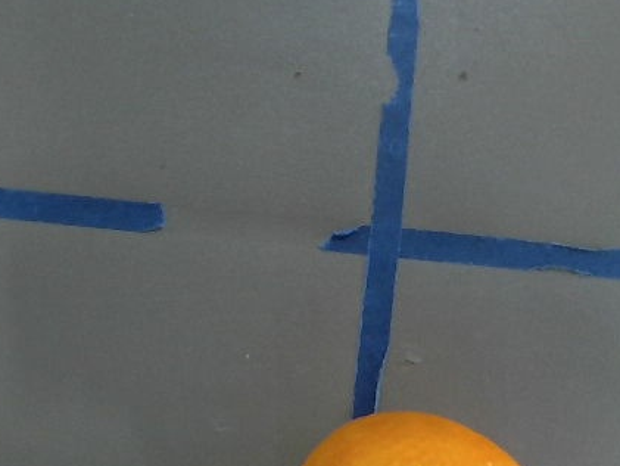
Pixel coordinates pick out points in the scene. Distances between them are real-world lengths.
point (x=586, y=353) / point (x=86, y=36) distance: 19.5 cm.
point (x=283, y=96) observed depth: 22.6 cm.
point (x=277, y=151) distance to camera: 22.5 cm.
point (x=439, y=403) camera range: 21.8 cm.
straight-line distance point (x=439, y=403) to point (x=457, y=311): 3.0 cm.
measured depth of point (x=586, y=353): 22.0 cm.
